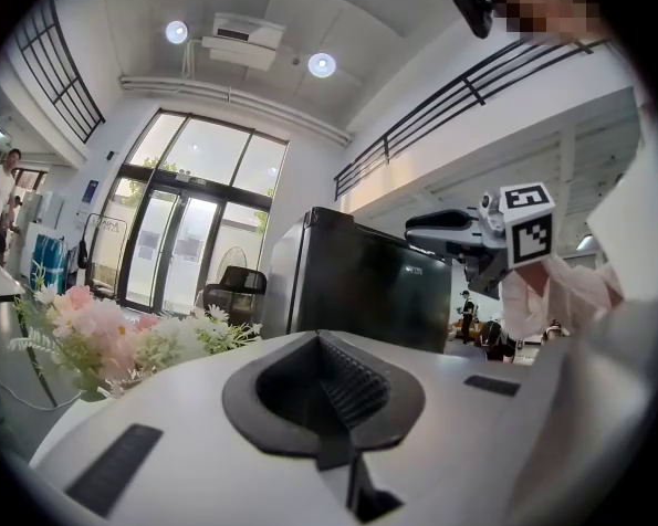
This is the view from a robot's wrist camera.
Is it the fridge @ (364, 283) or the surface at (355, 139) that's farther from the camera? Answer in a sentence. It's the surface at (355, 139).
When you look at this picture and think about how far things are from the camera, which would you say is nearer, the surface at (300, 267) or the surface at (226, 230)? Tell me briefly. Closer: the surface at (300, 267)
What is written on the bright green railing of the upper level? The railing is black, not bright green, and no writing is visible on it.
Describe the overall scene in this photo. This is a bright, white-walled indoor space with a high ceiling, tall glass doors and a railed upper level. A dark boxy appliance stands in the middle, with flowers to its left and a gripper device carrying a patterned cube to its right. A few people are visible in the background.
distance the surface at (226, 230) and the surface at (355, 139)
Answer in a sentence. I get 369 cm.
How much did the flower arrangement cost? Can't tell from the photo.
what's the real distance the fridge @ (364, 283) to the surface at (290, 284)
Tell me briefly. approx 12 cm
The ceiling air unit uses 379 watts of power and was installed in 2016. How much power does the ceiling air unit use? The ceiling air unit uses 379 watts.
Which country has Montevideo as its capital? Uruguay
